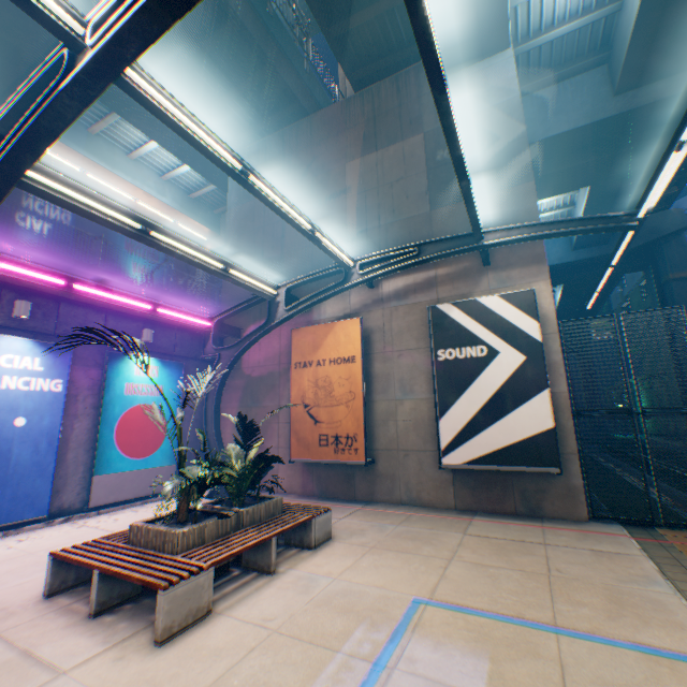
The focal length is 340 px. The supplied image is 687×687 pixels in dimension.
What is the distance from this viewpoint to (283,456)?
1213cm

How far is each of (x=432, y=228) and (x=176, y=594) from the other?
10844 millimetres

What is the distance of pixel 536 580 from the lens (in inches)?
205

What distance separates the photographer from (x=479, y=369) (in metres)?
8.85

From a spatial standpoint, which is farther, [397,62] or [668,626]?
[397,62]

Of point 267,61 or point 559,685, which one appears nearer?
point 559,685

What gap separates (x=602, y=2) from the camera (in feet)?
36.6

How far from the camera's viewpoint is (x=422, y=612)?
4410 millimetres

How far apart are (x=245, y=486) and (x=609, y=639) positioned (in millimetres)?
5640

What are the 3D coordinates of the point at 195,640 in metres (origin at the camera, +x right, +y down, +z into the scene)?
(-1.70, 3.41, 3.95)

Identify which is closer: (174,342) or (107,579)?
(107,579)

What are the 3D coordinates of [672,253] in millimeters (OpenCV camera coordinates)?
(21356, -5818, 22297)

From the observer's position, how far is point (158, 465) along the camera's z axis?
36.8 feet

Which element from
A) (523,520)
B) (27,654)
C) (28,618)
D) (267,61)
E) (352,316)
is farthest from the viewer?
(267,61)

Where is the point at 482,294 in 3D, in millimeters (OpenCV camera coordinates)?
(4041, -1420, 9984)

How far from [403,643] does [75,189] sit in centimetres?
883

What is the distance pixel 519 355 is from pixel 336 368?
5.13 m

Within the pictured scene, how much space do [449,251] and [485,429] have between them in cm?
465

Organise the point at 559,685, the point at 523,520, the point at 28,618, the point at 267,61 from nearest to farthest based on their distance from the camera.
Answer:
1. the point at 559,685
2. the point at 28,618
3. the point at 523,520
4. the point at 267,61

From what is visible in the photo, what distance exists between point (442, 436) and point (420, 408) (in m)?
1.38

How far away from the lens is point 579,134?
13.3 m

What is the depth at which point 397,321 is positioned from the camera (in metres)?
11.1

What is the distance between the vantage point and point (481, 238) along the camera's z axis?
851cm
